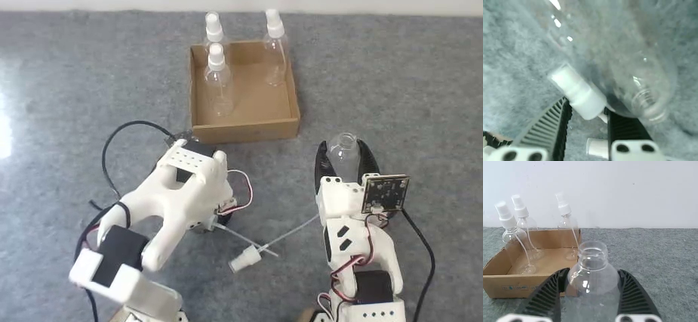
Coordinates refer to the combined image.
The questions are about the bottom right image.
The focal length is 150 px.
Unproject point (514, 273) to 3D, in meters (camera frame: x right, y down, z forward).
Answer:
(-0.167, 0.067, 0.320)

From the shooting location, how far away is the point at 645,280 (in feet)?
0.954

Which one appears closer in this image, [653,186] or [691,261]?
[691,261]

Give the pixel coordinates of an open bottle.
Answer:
(591, 259)

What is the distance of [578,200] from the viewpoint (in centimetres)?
45.0

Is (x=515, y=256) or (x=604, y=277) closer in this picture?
(x=604, y=277)

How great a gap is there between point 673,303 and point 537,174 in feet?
1.452

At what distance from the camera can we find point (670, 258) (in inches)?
13.57

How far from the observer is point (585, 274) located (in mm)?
116

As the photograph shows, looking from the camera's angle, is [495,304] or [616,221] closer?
[495,304]

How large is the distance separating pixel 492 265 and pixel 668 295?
12.43 inches

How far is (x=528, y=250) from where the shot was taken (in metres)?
0.324

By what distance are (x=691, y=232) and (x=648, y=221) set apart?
0.397 feet

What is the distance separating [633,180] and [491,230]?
46.7 centimetres

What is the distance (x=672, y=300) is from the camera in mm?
254

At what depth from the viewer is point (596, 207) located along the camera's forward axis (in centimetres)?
45.8

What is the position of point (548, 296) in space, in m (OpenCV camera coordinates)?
(-0.028, 0.034, 0.093)

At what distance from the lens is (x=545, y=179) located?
0.428 meters
